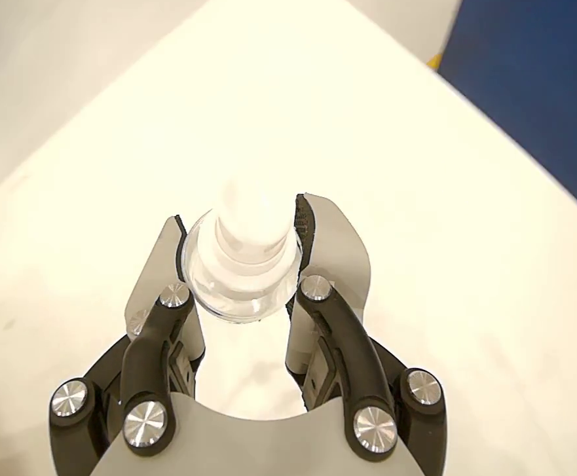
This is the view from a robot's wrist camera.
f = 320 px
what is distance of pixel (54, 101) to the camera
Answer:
1216 mm
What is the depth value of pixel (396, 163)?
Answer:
237 mm
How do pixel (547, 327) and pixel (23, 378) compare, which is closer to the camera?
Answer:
pixel (547, 327)
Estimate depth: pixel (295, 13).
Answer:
276 mm
